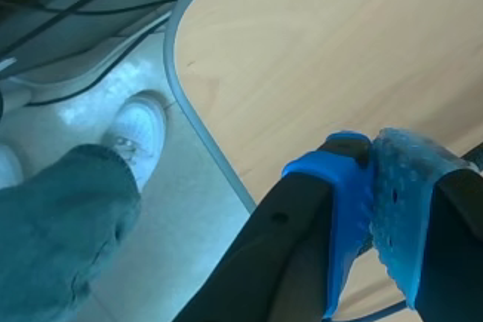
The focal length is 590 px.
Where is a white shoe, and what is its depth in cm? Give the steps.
Pixel: (134, 135)
Edge pixels: (112, 120), (161, 151)
Apparent size = √((161 - 112)² + (151 - 120)²) = 58 px
Actual size ≈ 10.7 cm
Distance from the camera = focal length × actual size / apparent size = 590 × 10.7 / 58 = 108.8 cm
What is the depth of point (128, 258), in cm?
119.8
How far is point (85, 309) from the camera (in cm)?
122.9
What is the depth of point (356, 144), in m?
0.125
